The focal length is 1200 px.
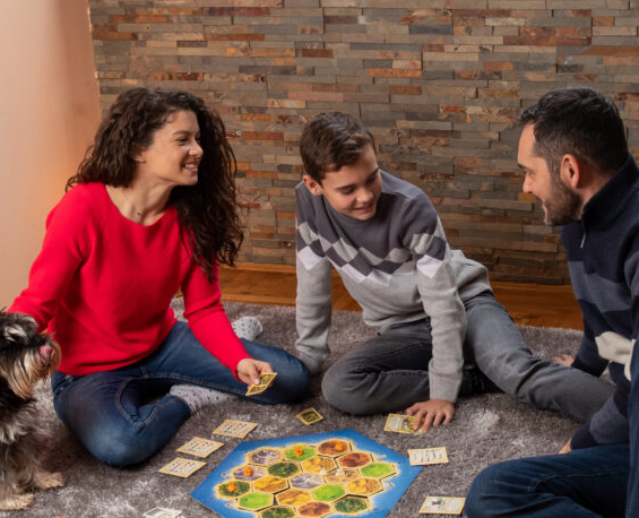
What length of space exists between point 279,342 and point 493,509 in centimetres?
151

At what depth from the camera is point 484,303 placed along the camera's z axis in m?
3.37

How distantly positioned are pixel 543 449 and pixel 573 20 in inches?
58.6

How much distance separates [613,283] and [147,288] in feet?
4.37

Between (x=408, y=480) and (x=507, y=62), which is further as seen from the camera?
(x=507, y=62)

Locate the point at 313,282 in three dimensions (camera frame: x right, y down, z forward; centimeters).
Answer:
(-1, 6, 333)

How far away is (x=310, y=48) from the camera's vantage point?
412 cm

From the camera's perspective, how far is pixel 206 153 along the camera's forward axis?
317 centimetres

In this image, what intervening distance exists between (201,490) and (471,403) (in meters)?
0.79

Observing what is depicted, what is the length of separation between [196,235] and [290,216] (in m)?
1.18

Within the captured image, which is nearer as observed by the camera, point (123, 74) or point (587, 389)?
point (587, 389)

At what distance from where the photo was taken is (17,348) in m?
2.70

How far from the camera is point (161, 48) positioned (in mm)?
4332

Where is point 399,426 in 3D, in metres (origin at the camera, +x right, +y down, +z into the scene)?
(0.21, 0.44, 3.11)

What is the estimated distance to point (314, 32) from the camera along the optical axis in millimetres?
4092

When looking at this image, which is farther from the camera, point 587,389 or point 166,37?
point 166,37

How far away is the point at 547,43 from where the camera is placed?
3.81 metres

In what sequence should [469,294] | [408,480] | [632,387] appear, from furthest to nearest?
[469,294]
[408,480]
[632,387]

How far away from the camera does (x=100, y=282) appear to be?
10.4ft

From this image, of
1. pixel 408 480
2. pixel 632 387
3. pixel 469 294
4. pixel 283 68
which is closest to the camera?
pixel 632 387

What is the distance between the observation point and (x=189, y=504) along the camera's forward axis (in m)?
2.84

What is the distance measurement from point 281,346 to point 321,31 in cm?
111

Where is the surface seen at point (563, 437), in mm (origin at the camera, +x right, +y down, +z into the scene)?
(614, 448, 2993)
